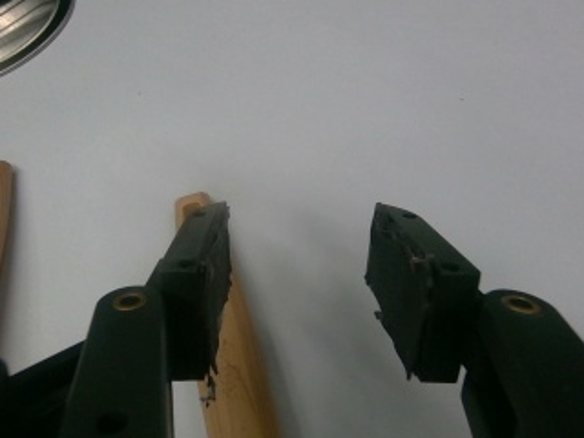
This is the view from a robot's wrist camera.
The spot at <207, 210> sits 10.3 centimetres from the camera.
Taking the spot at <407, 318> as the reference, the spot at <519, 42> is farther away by 14.9 centimetres.
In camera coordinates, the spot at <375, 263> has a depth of 10.0 centimetres.
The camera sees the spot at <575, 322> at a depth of 15.7 centimetres.
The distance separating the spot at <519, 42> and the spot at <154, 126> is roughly 20.7 centimetres.
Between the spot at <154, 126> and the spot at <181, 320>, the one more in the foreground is the spot at <181, 320>.
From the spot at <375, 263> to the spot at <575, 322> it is 10.7 centimetres.
